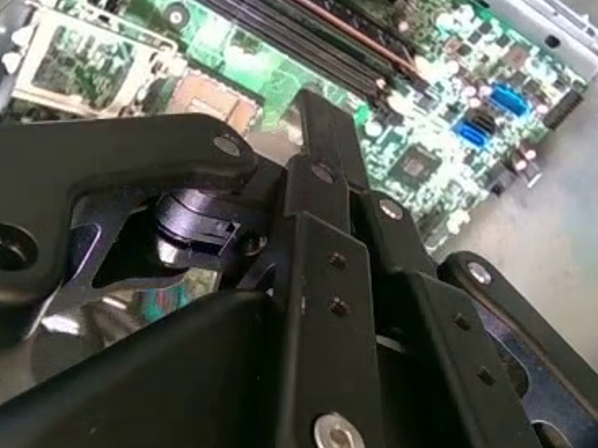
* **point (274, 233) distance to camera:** 10.5 cm
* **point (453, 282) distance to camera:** 11.8 cm
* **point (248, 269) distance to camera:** 11.3 cm
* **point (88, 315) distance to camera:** 32.1 cm
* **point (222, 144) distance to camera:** 11.7 cm
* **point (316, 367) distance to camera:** 7.2 cm
